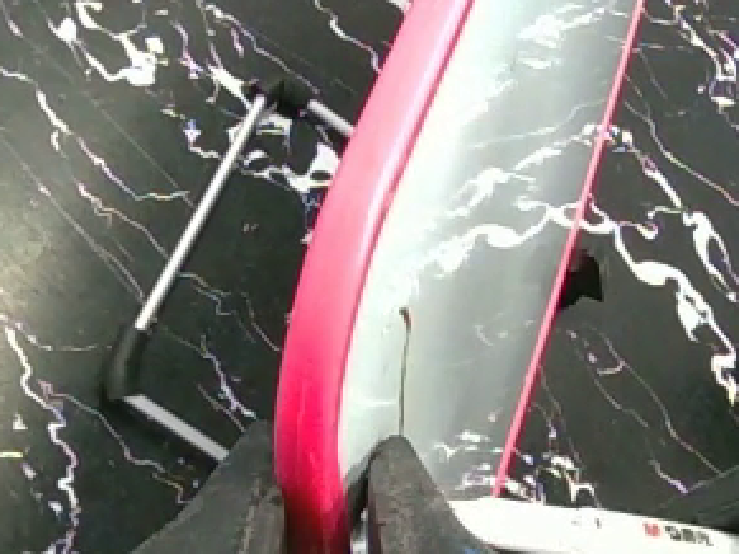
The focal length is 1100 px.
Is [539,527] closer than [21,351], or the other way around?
[539,527]

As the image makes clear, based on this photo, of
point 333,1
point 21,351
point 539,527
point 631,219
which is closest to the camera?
point 539,527

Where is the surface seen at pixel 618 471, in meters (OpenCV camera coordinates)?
(0.106, 0.083, 0.469)

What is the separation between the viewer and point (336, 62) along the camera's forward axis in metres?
0.467

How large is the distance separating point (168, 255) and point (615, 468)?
8.34 inches

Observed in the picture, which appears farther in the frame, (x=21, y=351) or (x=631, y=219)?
(x=631, y=219)

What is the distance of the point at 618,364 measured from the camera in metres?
0.490

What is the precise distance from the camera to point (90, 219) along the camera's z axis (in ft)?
1.265

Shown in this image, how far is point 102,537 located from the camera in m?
0.350

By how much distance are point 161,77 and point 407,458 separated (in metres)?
0.320

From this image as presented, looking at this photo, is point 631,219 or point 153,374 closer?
point 153,374

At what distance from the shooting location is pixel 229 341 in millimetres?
398

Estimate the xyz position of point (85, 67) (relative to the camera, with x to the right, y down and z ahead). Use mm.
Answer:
(-105, -77, 404)

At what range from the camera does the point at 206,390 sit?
0.386 meters

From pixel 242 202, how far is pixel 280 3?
0.096 m

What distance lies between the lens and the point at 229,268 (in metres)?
0.408

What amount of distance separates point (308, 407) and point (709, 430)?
0.427 meters

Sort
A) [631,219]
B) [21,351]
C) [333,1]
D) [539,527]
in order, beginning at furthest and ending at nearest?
1. [631,219]
2. [333,1]
3. [21,351]
4. [539,527]

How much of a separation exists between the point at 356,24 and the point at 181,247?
142 millimetres

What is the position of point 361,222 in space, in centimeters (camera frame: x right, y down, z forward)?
(-0.1, -0.6, 11.5)

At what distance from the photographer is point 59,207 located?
381 mm

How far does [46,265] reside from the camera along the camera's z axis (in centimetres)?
37.2

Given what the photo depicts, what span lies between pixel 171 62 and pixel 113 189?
6.2 cm
